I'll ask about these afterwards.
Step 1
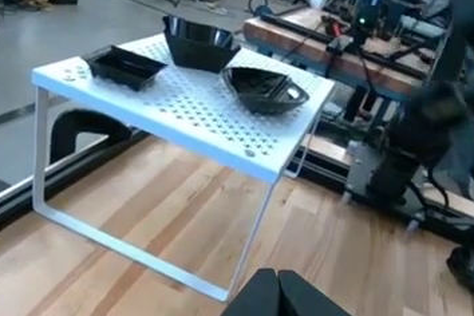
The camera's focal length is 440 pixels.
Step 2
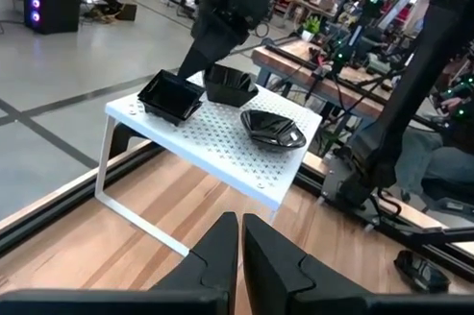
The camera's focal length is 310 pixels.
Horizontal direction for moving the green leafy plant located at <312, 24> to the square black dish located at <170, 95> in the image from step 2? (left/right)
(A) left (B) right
(A) left
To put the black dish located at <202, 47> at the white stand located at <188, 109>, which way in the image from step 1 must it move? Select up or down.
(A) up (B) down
(B) down
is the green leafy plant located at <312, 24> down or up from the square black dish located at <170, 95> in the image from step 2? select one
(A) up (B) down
(A) up
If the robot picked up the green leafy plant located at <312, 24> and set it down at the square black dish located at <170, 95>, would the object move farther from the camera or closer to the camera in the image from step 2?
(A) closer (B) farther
(A) closer
